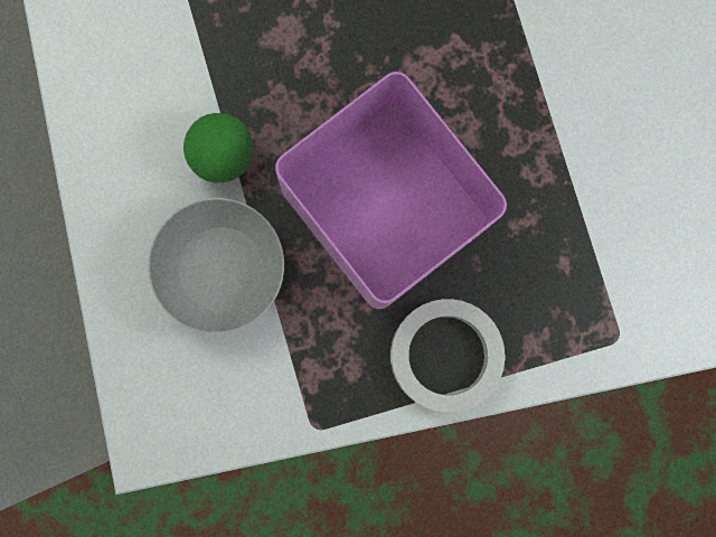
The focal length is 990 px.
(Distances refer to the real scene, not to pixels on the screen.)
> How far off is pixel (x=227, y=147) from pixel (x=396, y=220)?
0.184 m.
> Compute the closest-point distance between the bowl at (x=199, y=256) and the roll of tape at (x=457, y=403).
0.120 m.
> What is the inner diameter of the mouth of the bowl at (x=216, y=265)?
0.125 m.
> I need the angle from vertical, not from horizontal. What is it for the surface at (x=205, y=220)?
39 degrees.
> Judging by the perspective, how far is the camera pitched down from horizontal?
85 degrees.
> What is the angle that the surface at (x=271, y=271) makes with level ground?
53 degrees.
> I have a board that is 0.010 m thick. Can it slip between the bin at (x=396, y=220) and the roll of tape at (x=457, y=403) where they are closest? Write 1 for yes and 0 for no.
1
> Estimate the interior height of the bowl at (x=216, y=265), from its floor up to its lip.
0.041 m.
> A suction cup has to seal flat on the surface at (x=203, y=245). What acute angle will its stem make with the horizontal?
90 degrees.
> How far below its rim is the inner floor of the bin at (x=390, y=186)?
0.103 m.
